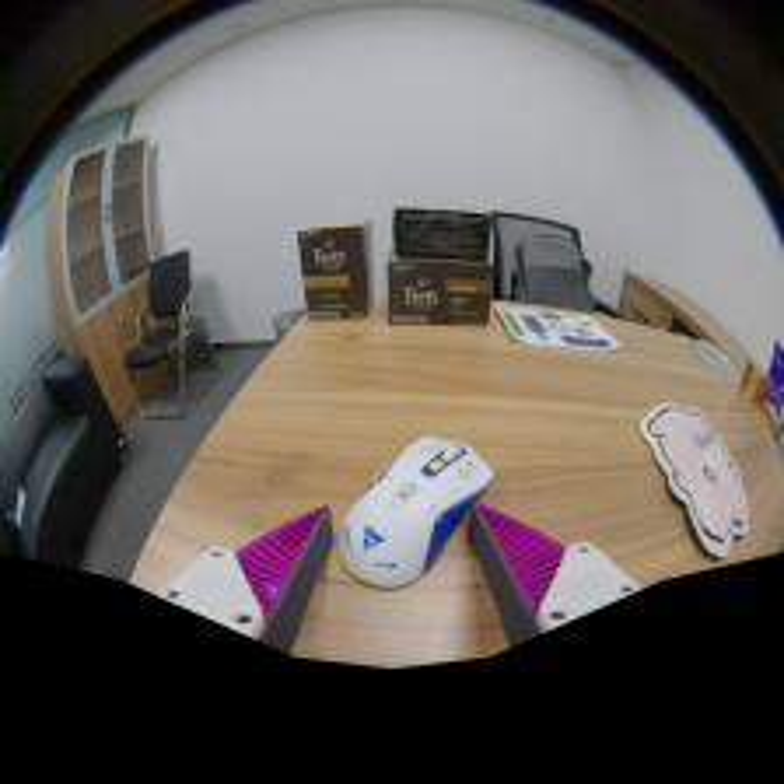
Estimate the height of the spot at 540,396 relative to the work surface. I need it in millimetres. 0 millimeters
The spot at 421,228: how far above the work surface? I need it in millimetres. 158 millimeters
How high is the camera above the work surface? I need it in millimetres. 208 millimeters
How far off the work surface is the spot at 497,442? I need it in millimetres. 0 millimeters
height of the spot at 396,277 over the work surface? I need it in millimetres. 84 millimeters
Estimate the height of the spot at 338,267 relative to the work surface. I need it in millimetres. 96 millimeters
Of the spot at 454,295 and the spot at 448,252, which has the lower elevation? the spot at 454,295
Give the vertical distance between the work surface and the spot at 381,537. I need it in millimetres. 33 millimeters
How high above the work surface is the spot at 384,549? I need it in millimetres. 29 millimeters
